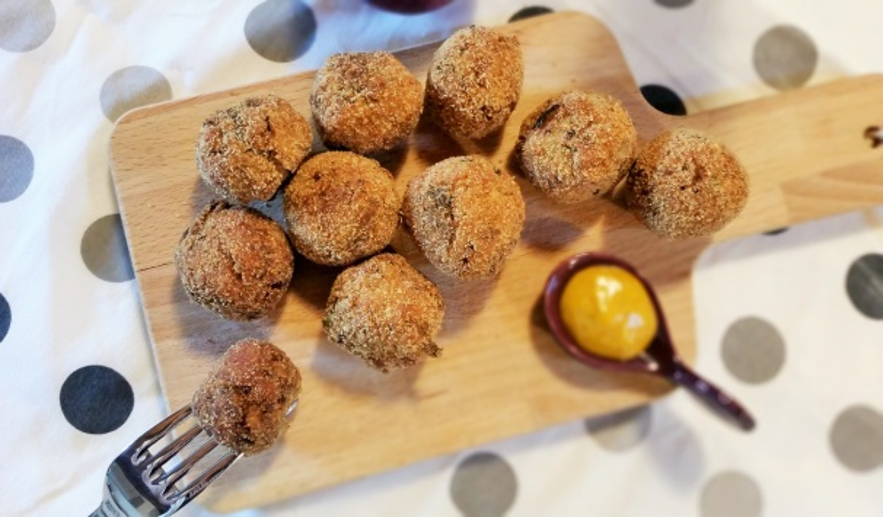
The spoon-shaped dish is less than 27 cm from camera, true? no
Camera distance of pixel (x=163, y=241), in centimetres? about 44.7 cm
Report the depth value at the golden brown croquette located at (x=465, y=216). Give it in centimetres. about 41.5 cm
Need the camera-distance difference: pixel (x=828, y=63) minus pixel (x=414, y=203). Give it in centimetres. about 6.6 cm
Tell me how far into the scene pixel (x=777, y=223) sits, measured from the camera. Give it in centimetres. about 47.0 cm
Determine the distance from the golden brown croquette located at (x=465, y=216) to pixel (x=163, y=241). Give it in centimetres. about 11.2 cm
